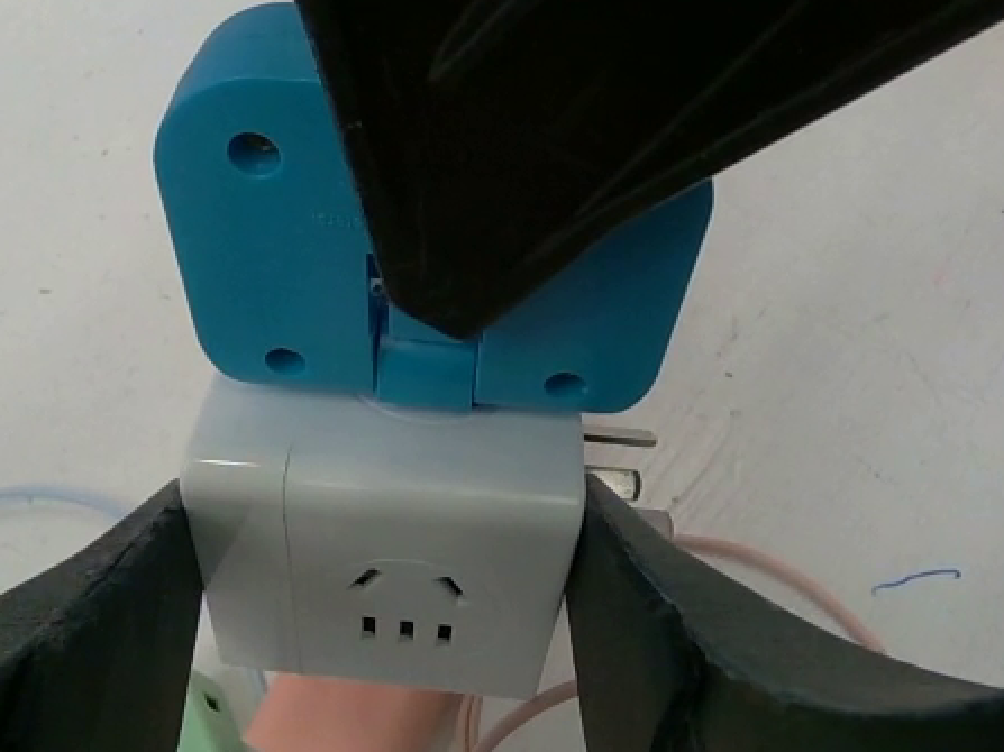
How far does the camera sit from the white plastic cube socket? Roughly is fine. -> 0.13 m
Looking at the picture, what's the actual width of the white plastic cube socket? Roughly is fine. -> 0.06 m
